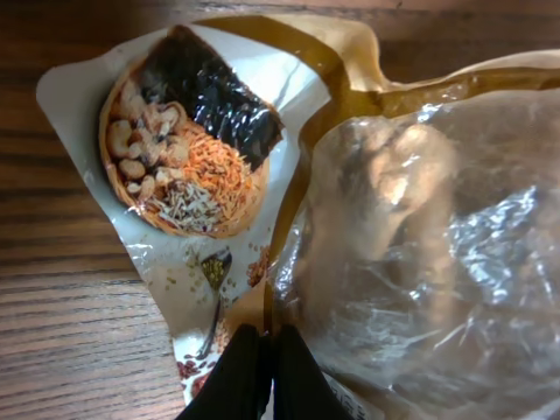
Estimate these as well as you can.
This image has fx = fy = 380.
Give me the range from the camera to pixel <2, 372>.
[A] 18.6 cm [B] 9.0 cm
[B]
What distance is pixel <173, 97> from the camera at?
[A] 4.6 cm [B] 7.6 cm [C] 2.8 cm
[B]
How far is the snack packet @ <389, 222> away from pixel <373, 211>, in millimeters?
7 mm
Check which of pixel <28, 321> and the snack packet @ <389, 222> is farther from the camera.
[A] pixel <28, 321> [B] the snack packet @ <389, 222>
[B]
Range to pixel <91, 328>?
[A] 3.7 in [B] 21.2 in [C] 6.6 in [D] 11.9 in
[A]
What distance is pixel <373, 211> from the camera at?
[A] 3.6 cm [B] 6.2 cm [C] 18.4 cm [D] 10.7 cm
[D]
